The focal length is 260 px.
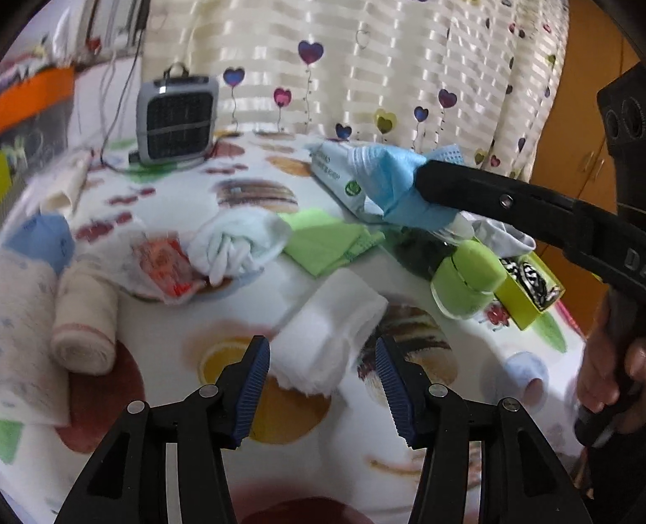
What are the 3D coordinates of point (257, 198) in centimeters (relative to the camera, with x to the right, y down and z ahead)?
(-7.5, -7.3, 28.1)

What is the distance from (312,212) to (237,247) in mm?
137

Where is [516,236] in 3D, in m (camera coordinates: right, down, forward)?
(0.245, -0.035, 0.259)

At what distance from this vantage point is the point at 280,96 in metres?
0.487

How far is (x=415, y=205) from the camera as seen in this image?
0.107m

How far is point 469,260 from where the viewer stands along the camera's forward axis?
0.610 ft

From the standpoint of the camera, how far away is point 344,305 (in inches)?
6.76

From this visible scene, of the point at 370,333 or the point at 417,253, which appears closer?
the point at 370,333

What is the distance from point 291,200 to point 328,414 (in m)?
0.232

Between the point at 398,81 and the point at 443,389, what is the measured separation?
2.389ft

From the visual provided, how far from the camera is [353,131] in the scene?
24.58 inches

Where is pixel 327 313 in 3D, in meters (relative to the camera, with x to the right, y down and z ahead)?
(0.003, 0.033, 0.163)

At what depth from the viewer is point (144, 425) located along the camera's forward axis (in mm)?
50

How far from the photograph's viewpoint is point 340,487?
0.322 feet

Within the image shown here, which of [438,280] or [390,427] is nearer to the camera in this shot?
[390,427]

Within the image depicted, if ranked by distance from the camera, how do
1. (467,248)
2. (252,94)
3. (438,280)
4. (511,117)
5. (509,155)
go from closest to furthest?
(467,248), (438,280), (252,94), (511,117), (509,155)

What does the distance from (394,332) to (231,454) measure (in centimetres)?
14.3

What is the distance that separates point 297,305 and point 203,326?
0.069 metres

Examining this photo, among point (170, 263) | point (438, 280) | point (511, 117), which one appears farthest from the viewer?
point (511, 117)

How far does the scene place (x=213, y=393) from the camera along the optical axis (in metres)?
0.070

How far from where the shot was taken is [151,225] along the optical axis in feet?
0.691

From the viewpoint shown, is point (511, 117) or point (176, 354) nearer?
point (176, 354)

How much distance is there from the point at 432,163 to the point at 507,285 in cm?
23.3
